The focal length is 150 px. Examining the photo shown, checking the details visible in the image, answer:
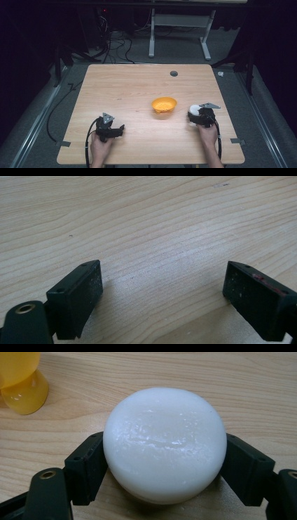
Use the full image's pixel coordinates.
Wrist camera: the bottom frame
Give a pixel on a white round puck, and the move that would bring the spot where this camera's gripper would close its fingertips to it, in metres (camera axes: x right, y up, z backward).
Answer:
(165, 445), offset (-0.001, 0.002, 0.043)

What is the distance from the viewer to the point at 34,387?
0.127 m

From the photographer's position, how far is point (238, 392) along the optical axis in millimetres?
134

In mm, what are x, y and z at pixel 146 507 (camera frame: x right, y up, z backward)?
(-1, -43, -92)

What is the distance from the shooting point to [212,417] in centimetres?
7.7

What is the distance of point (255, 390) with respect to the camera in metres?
0.135

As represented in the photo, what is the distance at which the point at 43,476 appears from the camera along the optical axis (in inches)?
2.48

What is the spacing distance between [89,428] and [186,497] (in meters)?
0.090

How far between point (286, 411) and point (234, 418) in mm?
43

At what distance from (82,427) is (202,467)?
9.7 centimetres

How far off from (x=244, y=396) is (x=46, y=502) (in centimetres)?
15.4

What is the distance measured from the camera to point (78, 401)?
0.444ft

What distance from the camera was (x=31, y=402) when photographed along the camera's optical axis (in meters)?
0.126

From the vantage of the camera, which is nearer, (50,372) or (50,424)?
(50,424)

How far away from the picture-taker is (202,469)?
6.6cm

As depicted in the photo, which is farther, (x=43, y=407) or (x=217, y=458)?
(x=43, y=407)

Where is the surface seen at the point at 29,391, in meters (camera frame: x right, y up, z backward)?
(-0.097, 0.036, -0.124)

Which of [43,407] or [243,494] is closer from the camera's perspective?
[243,494]
